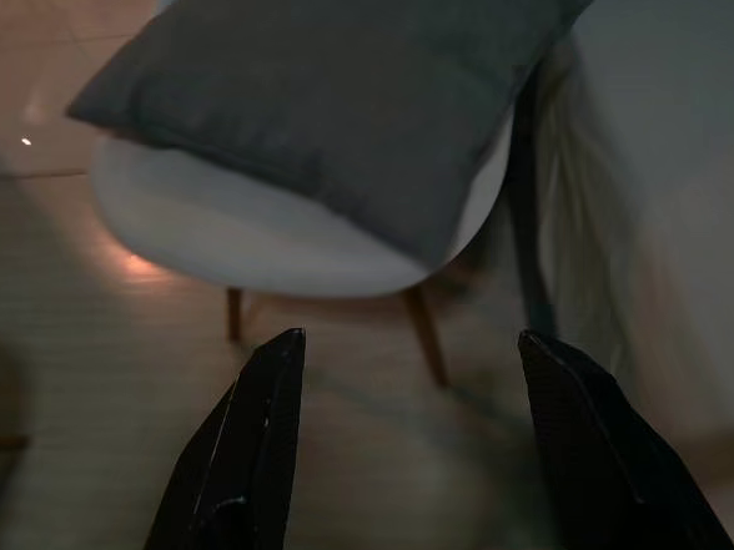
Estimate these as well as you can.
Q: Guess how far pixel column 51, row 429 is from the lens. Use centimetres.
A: About 84.9 centimetres.
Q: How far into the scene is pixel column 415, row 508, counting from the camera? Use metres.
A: About 0.772 metres.
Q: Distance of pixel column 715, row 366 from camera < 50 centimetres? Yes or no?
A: Yes.
